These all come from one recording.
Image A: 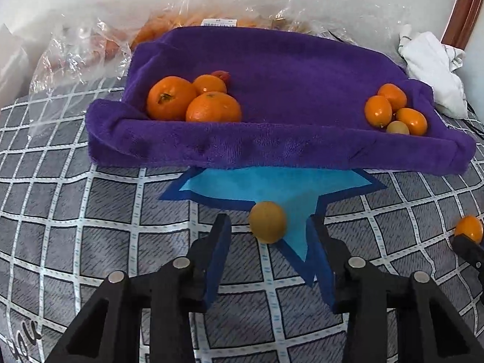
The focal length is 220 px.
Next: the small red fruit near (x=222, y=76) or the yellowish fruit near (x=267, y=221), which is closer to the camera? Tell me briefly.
The nearer one is the yellowish fruit.
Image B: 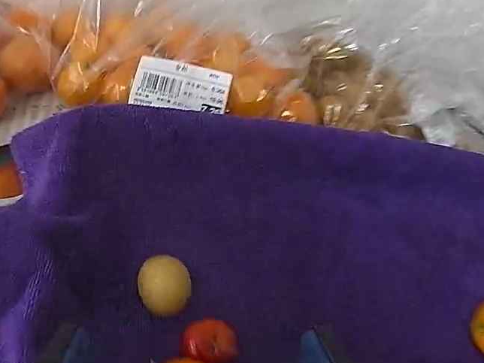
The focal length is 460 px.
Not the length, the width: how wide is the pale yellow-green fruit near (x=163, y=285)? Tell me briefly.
Best guess: 0.023 m.
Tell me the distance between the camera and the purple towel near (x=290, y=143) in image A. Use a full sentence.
The camera is 0.154 m from the purple towel near (x=290, y=143) in image A.
